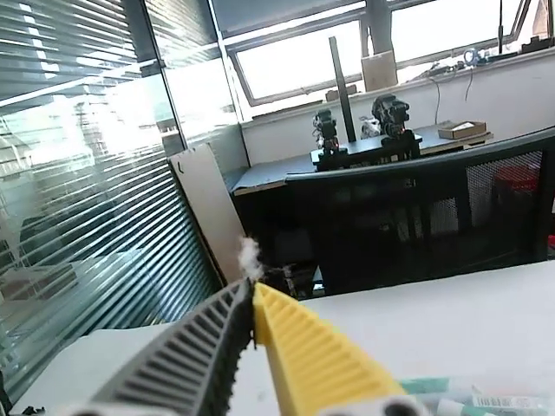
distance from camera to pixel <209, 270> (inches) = 50.9
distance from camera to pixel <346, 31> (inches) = 82.3
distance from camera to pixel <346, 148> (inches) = 53.0
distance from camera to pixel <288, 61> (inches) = 81.8
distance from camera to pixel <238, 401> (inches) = 18.9
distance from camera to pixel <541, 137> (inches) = 23.8
